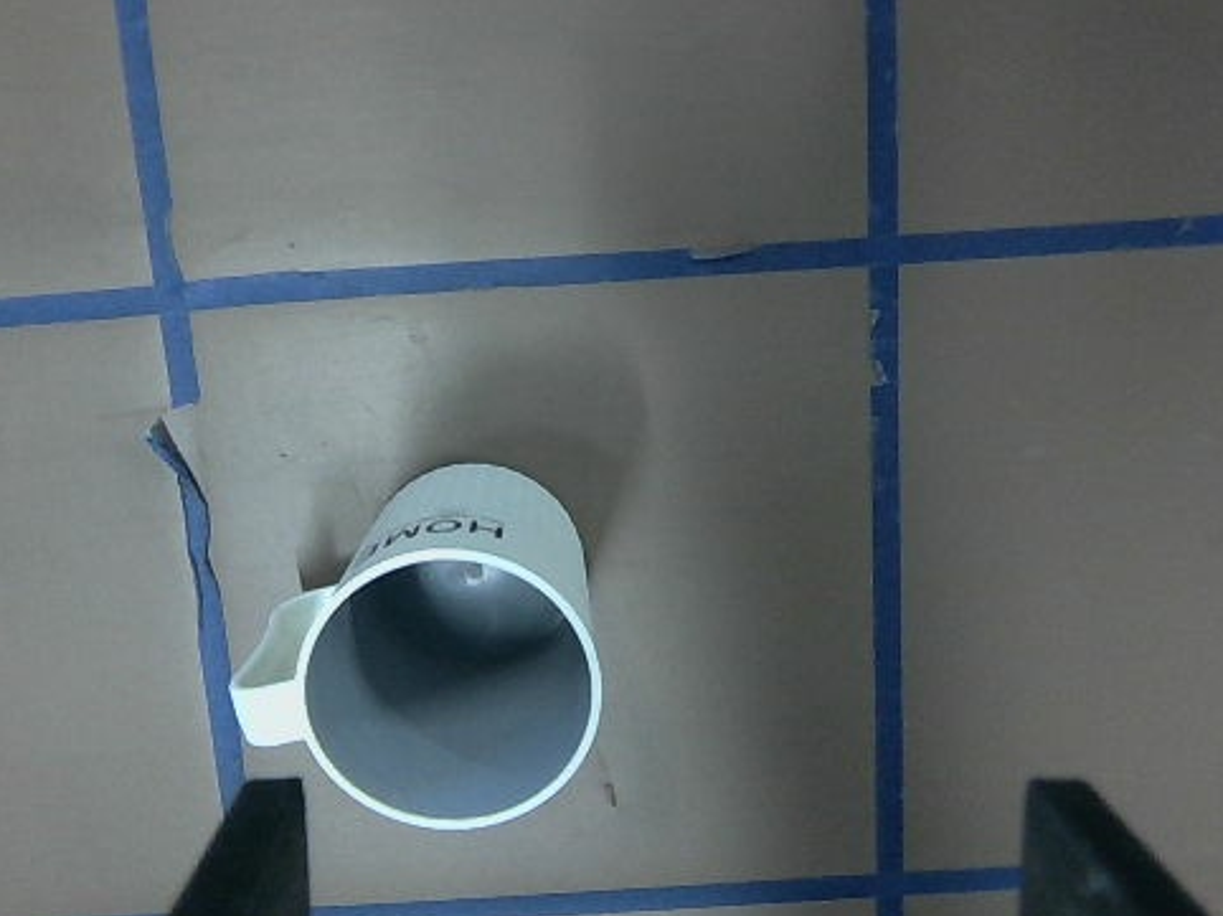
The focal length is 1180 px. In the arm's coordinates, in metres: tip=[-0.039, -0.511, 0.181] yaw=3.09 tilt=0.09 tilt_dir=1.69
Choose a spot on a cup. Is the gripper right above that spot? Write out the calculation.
Cup: at (437, 678)
Where the gripper would land: (596, 420)
Gap right in the image ≈ -0.054 m
Gap up in the image ≈ -0.083 m
Image right, in the arm's axes = (cos(yaw), sin(yaw)) = (cos(3.09), sin(3.09)) = (-0.999, 0.052)
Image up, in the arm's axes = (-sin(yaw), cos(yaw)) = (-0.052, -0.999)
Move = gap right * image right + gap up * image up = -0.054 * (-0.999, 0.052) + (-0.083) * (-0.052, -0.999) = (0.058, 0.080) m
Target = tip + move = (-0.039, -0.511) + (0.058, 0.080) = (0.019, -0.431) m
Length of the move = sqrt(0.058^2 + 0.080^2) = 0.099 m
Lined up (within 0.02 m)? 0.099 >= 0.02, so no
